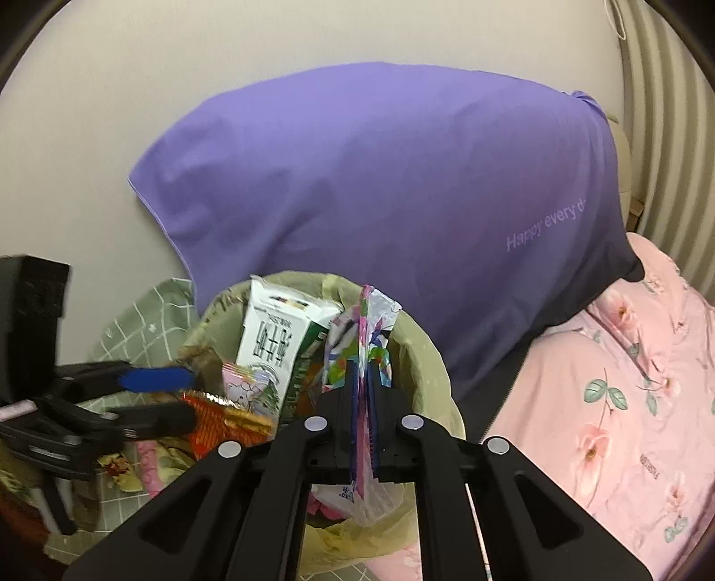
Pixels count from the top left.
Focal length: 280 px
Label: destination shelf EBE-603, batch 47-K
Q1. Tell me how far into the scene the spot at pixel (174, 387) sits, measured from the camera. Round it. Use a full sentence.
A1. The z-distance from the camera to the spot at pixel (174, 387) is 7 in.

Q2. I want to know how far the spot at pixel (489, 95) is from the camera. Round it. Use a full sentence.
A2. The distance between the lens and the spot at pixel (489, 95) is 12 in.

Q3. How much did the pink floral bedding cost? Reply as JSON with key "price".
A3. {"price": "can't tell from the photo"}

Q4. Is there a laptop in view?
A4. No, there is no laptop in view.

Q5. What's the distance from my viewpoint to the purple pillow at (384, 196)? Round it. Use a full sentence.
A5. The purple pillow at (384, 196) has a depth from the camera of 11 in.

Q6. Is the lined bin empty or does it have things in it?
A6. The bin has packaging and wrappers in it.

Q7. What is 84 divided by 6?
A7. 84 divided by 6 is 14.

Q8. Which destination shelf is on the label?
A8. The destination shelf is EBE-603.

